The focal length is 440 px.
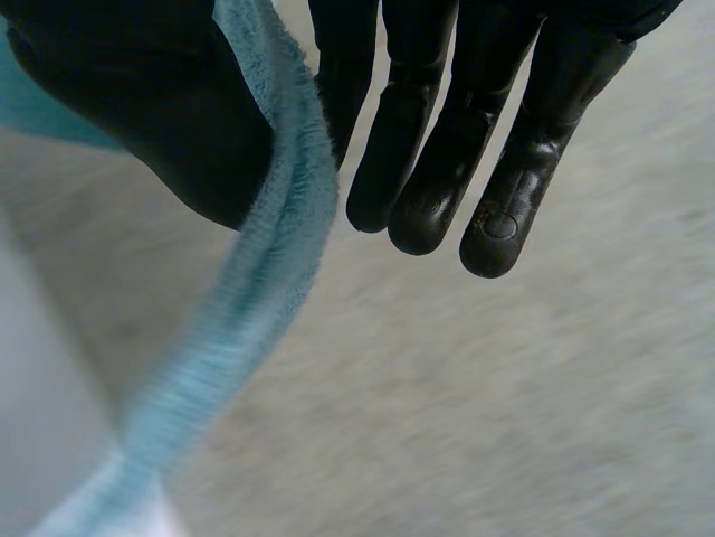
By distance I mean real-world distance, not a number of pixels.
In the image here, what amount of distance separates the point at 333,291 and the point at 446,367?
0.187 m

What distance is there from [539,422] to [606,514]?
0.157m

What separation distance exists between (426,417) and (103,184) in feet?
1.785

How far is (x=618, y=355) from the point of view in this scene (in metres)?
0.606

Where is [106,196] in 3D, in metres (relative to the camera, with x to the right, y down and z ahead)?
(-0.336, -0.093, 0.595)

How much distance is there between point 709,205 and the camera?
0.606 m

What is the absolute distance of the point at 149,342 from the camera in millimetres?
592

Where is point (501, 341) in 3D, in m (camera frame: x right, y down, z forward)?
(0.203, 0.106, 0.606)

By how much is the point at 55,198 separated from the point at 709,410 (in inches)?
37.23

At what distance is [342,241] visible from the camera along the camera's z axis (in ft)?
1.982

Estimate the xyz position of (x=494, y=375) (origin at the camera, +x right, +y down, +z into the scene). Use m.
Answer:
(0.194, 0.152, 0.605)

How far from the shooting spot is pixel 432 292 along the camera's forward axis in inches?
23.85

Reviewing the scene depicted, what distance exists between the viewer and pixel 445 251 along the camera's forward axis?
607 millimetres

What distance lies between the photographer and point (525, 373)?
0.605 m

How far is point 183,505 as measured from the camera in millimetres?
589

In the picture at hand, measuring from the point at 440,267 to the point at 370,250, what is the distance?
0.328 ft

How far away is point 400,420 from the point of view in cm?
60.1

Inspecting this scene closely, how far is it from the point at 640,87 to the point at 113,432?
0.866 metres
